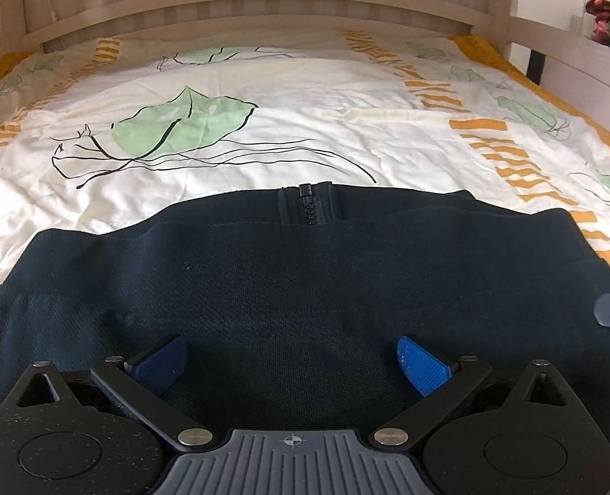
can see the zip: True.
